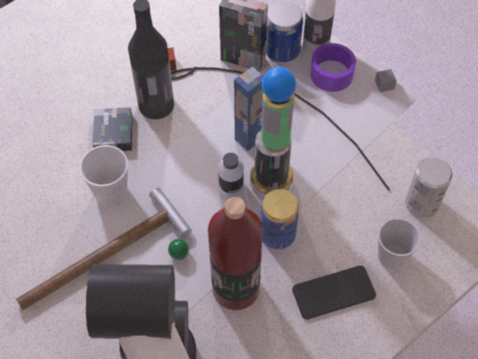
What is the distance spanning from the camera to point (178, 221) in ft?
5.06

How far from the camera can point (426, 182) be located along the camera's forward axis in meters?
1.47

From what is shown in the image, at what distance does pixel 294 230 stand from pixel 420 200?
0.802ft

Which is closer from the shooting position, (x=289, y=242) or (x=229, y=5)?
(x=289, y=242)

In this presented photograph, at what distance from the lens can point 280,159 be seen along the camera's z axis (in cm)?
148.0

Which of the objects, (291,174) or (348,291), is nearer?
(348,291)

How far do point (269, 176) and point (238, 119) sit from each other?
0.14 m

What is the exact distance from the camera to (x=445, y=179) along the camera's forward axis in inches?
58.17

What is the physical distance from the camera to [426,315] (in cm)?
147.2

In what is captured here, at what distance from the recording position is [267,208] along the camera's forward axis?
1.45 metres

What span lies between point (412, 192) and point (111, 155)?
1.882 feet

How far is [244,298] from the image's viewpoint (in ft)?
4.71

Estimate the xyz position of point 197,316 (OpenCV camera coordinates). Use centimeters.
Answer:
(-7.5, 24.7, 147.2)

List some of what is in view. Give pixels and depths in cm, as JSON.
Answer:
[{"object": "hammer", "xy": [110, 248], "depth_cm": 151.5}, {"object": "box", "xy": [248, 107], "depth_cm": 152.2}]

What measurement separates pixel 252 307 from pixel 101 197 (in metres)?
0.35

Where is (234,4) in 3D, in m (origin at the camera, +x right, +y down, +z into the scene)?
(-0.008, -0.348, 1.629)

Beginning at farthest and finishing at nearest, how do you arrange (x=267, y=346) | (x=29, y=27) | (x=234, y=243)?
(x=29, y=27)
(x=267, y=346)
(x=234, y=243)

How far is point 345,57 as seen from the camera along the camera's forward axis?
1.75 meters
